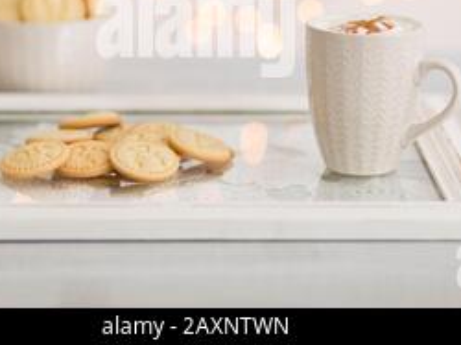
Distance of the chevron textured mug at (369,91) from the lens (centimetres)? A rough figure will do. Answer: about 151 centimetres
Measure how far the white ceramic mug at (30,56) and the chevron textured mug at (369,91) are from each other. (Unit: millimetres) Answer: about 366 millimetres
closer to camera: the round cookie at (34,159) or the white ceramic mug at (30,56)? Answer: the round cookie
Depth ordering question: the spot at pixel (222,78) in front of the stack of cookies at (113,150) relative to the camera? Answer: no
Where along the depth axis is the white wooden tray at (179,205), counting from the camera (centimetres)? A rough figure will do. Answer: about 144 centimetres
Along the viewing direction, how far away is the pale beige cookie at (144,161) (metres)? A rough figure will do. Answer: about 1.49 metres
